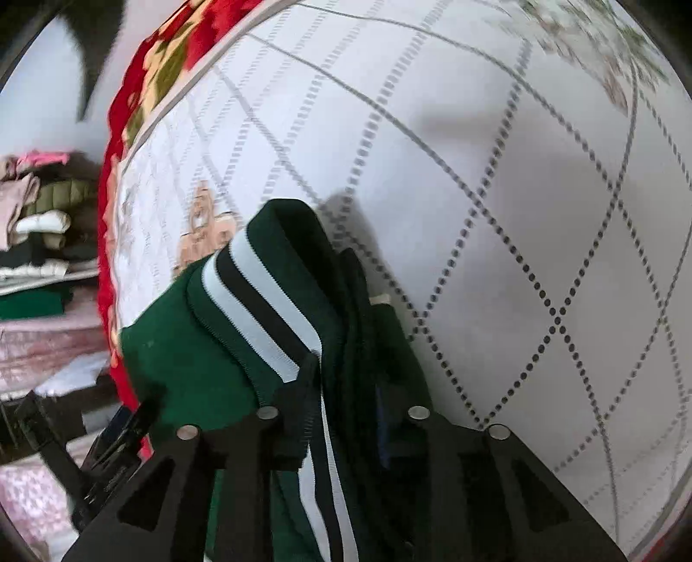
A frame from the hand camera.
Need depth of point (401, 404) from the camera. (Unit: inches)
3.2 inches
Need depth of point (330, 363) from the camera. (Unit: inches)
4.1 inches
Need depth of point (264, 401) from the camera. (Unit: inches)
5.1 inches
